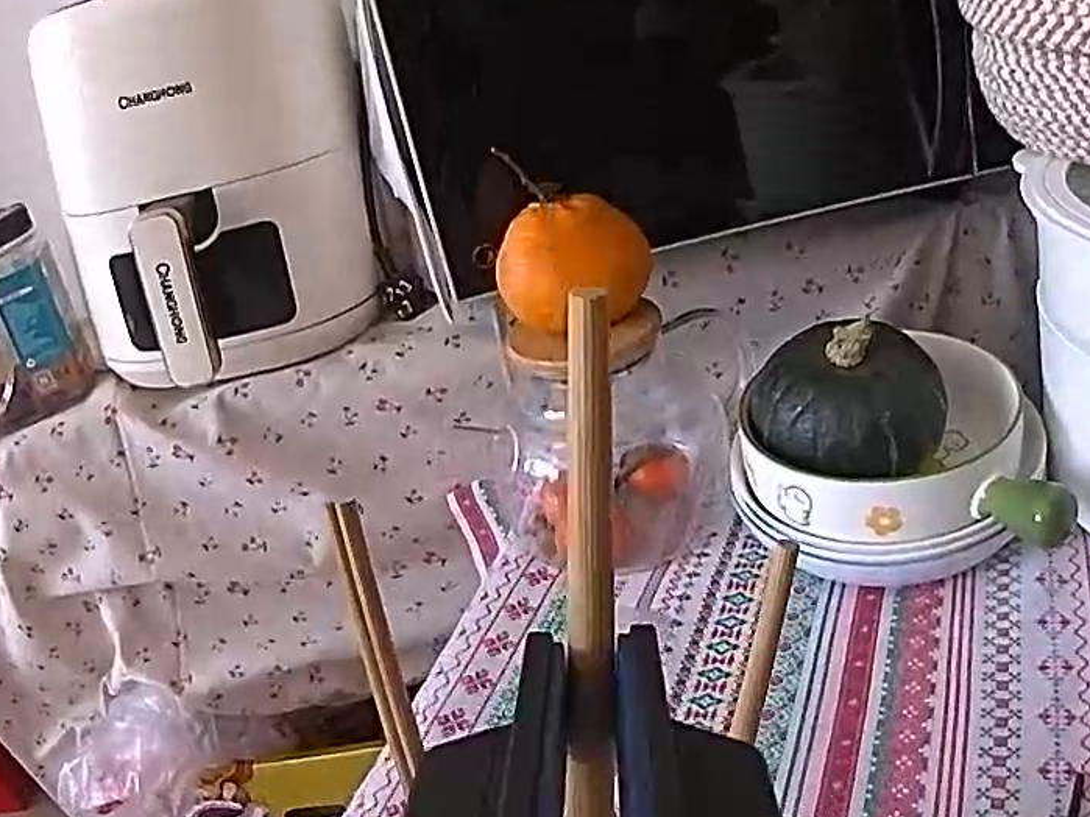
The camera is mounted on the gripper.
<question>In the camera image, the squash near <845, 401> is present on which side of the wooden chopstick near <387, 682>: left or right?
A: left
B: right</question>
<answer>B</answer>
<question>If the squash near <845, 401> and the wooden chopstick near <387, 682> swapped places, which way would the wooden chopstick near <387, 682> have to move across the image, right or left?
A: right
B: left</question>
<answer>A</answer>
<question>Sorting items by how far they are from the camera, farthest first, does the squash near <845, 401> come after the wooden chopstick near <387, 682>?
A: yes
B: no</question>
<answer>B</answer>
